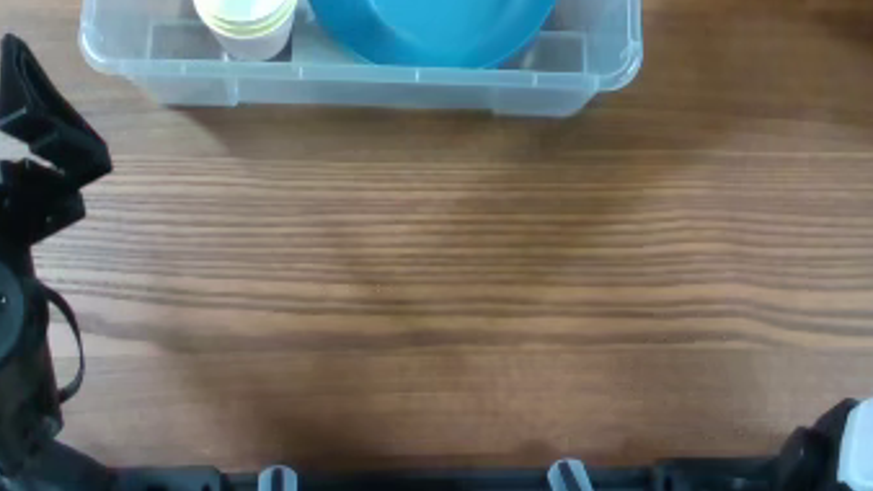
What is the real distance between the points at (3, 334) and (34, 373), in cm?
5.0
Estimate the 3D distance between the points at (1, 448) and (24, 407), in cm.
3.0
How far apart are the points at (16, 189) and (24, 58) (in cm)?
8.3
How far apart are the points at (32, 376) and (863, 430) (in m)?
0.459
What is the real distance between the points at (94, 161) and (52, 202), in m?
0.032
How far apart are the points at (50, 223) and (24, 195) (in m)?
0.036
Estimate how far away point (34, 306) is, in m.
0.567
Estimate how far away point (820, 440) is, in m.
0.714
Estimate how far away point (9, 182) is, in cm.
56.1
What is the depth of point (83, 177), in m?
0.620
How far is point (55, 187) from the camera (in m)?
0.601
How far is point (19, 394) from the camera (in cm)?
50.6
